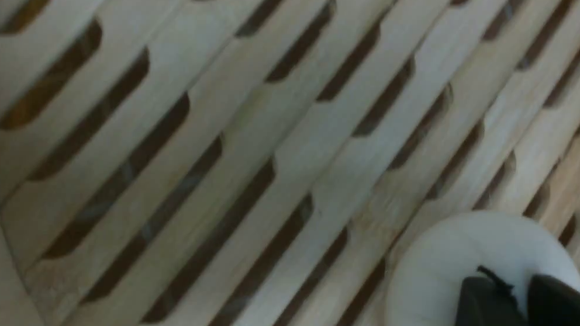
Quick one: depth of the spot at pixel x=87, y=93?
The spot at pixel x=87, y=93 sits about 13.3 cm away.
The spot at pixel x=87, y=93 and the spot at pixel x=220, y=103: distance?
Around 3.3 cm.
Work out which of the spot at pixel x=539, y=293 and the spot at pixel x=207, y=191 is closer to the camera.
That would be the spot at pixel x=539, y=293.
From the camera, how far is the spot at pixel x=45, y=250?
The depth is 12.6 cm.
How far does the spot at pixel x=171, y=129 lie from the point of view of this shot?
Close to 13.7 cm.
Quick sanity check: the spot at pixel x=220, y=103 more than 20 cm out from the camera? Answer yes or no.
No
